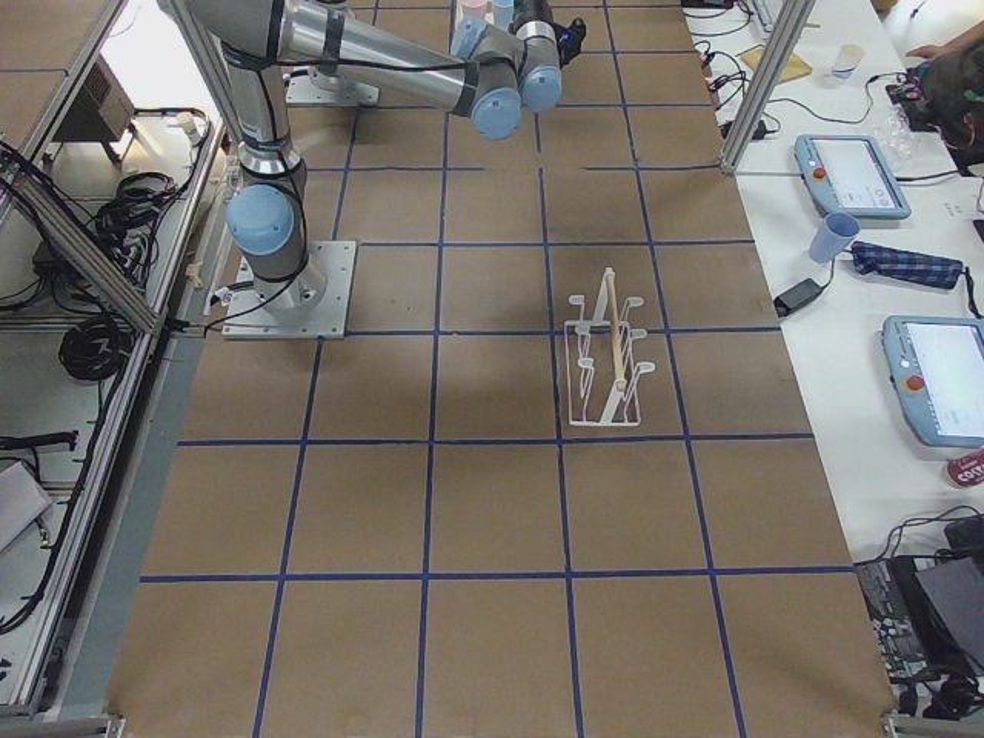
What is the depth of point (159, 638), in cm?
90.0
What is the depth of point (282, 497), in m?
1.010
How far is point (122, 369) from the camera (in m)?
1.880
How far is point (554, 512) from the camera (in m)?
0.996
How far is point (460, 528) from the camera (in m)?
0.985
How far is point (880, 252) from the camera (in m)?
1.324
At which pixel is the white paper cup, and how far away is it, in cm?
(846, 60), 167.4 cm
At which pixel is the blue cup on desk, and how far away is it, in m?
(838, 229), 1.307 m
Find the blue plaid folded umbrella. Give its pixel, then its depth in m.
(869, 259), 1.329 m
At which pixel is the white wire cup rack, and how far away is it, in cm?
(603, 371), 113.2 cm
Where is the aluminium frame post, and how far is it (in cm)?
(791, 31), 109.8 cm
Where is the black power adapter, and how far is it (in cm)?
(783, 303), 126.8 cm
